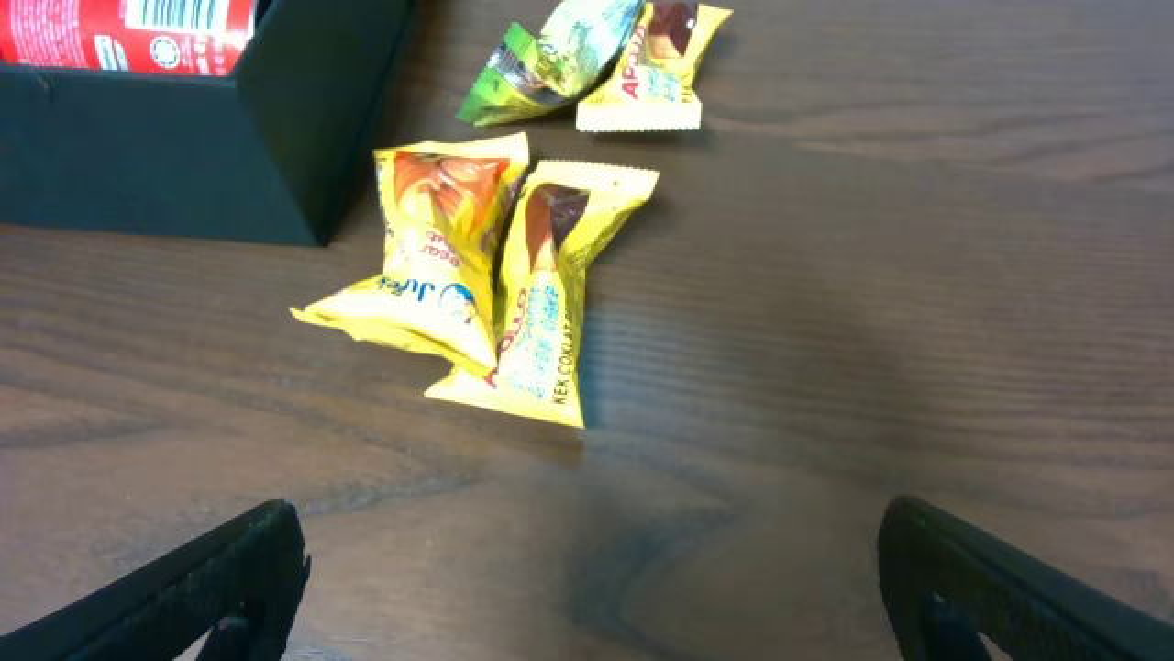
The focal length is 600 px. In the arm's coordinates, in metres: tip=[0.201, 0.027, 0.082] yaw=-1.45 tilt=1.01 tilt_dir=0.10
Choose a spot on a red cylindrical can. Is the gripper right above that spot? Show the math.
Red cylindrical can: pixel (180, 37)
Going straight down, the gripper lands at: (573, 624)
Error right in the picture ~ -0.132 m
Error up in the picture ~ 0.163 m
Picture right, in the arm's axes = (cos(yaw), sin(yaw)) = (cos(-1.45), sin(-1.45)) = (0.121, -0.993)
Picture up, in the arm's axes = (-sin(yaw), cos(yaw)) = (0.993, 0.121)
Move = error right * picture right + error up * picture up = -0.132 * (0.121, -0.993) + 0.163 * (0.993, 0.121) = (0.146, 0.151) m
Goal = tip + move = (0.201, 0.027) + (0.146, 0.151) = (0.347, 0.178) m
Length of the move = sqrt(0.146**2 + 0.151**2) = 0.210 m
Lined up (within 0.02 m)? 0.210 >= 0.02, so no
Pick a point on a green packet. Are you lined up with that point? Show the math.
Green packet: pixel (540, 72)
Going straight down, the gripper lands at: (573, 624)
Error right in the picture ~ -0.017 m
Error up in the picture ~ 0.211 m
Picture right, in the arm's axes = (cos(yaw), sin(yaw)) = (cos(-1.45), sin(-1.45)) = (0.121, -0.993)
Picture up, in the arm's axes = (-sin(yaw), cos(yaw)) = (0.993, 0.121)
Move = error right * picture right + error up * picture up = -0.017 * (0.121, -0.993) + 0.211 * (0.993, 0.121) = (0.207, 0.042) m
Goal = tip + move = (0.201, 0.027) + (0.207, 0.042) = (0.408, 0.069) m
Length of the move = sqrt(0.207**2 + 0.042**2) = 0.211 m
Lined up (within 0.02 m)? 0.211 >= 0.02, so no
